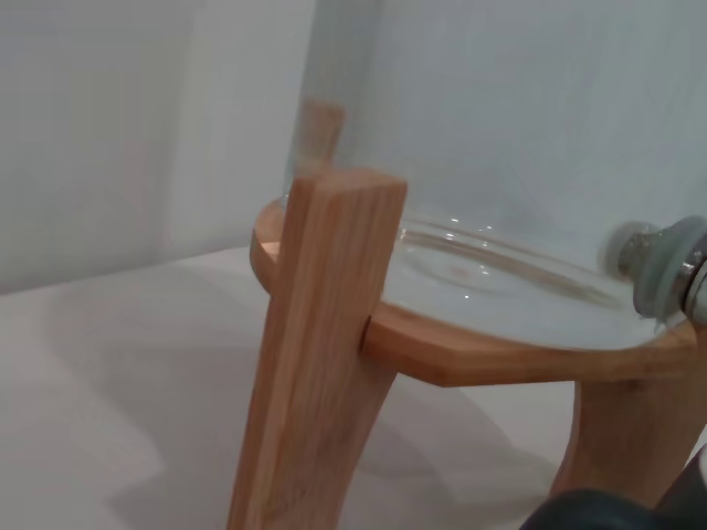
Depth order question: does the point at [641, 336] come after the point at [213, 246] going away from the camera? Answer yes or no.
No.

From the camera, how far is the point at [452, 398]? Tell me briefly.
About 0.359m from the camera.

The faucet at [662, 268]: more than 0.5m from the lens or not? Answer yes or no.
No.

